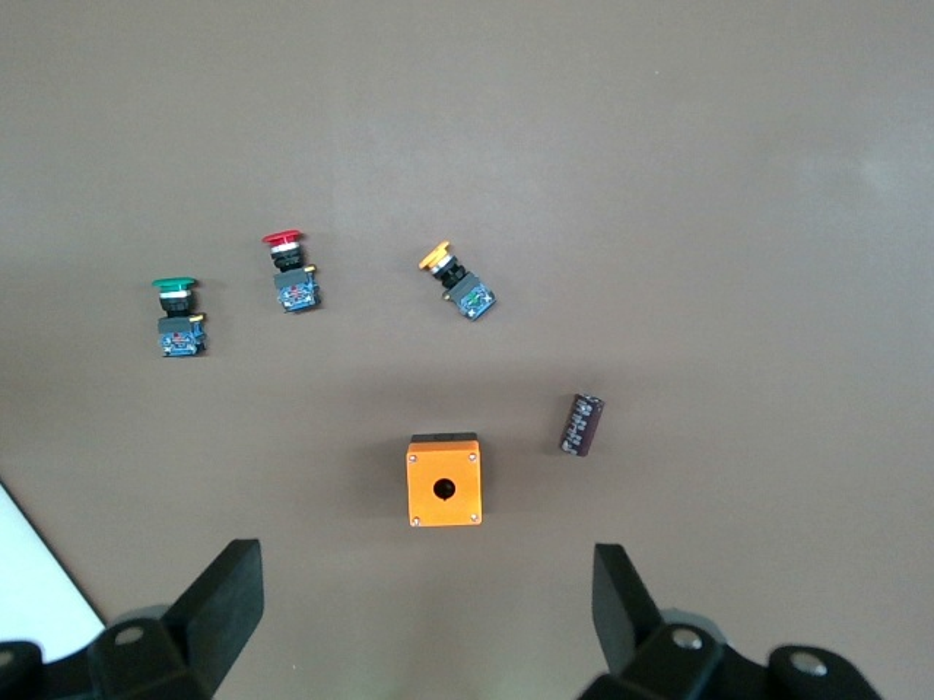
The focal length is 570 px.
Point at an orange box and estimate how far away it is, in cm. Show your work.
Pixel: (442, 460)
Edges: (443, 433), (445, 525)
Apparent span = √((445 - 443)² + (525 - 433)²) = 92 px
Real span ≈ 9.4 cm
Distance = focal length × real span / apparent span = 570 × 9.4 / 92 = 58.2 cm
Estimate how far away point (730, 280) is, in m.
0.596
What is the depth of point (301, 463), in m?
0.615
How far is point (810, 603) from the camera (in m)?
0.657
